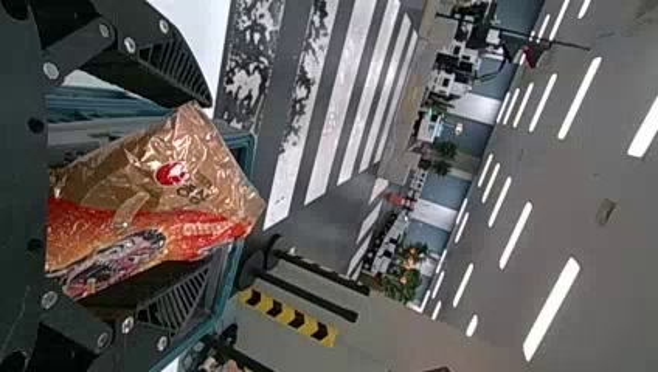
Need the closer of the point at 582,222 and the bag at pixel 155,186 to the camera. Looks like the bag at pixel 155,186.
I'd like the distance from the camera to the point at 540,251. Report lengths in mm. I'd say 4462 mm.
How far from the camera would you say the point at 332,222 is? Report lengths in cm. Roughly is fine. Somewhere near 459 cm.
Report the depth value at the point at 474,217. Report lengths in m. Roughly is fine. Maybe 10.33 m.
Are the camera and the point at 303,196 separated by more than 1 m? Yep
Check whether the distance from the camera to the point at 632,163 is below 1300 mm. Nope
